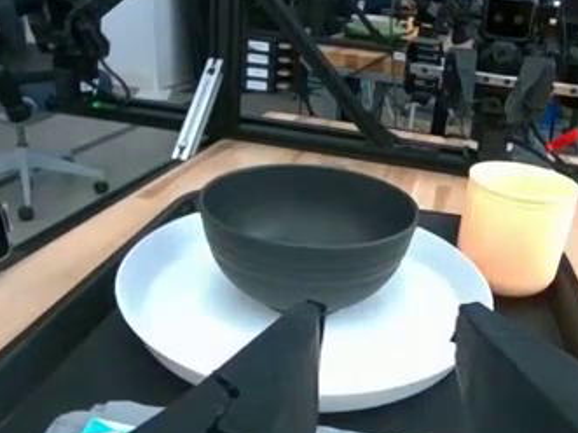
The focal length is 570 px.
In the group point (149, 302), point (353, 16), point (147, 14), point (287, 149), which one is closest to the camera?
point (149, 302)

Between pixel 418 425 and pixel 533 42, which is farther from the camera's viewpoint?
pixel 533 42

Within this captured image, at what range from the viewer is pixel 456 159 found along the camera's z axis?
730 mm

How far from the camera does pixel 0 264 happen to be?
1.484 feet

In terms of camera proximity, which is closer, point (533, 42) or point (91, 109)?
point (533, 42)

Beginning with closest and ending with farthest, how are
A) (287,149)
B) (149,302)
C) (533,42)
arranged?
(149,302), (533,42), (287,149)

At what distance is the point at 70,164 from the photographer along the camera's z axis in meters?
3.099

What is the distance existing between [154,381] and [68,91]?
26.50 inches

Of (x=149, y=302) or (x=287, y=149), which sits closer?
(x=149, y=302)

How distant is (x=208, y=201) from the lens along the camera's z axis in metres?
0.394

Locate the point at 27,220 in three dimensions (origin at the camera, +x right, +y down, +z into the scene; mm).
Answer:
(-1167, 23, 2676)

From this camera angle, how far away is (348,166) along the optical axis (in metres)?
0.741

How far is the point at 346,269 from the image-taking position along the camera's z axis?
0.341 m

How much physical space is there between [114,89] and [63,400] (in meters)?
0.706

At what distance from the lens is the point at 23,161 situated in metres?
2.998

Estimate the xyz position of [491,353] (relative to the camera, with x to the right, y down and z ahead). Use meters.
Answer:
(0.031, 0.021, 0.083)

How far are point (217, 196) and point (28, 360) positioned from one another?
0.157m

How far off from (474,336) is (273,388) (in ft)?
0.121

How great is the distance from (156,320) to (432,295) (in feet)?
0.669

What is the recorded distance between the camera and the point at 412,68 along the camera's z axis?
0.560 meters

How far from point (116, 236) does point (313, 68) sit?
0.369 metres

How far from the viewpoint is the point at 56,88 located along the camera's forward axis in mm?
894

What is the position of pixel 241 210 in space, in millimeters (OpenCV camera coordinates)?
(-34, -4, 439)
